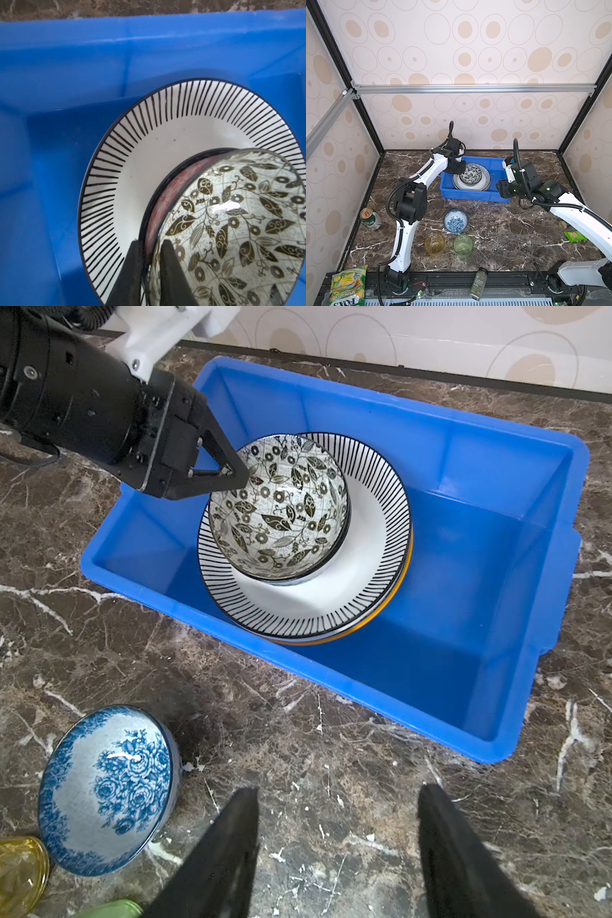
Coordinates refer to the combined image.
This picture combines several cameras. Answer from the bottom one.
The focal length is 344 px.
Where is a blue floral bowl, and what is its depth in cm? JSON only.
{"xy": [108, 789], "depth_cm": 31.6}
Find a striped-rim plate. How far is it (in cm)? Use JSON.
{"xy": [327, 602], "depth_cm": 31.7}
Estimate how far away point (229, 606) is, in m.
0.31
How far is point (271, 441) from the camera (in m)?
0.29
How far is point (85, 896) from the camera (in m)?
0.30
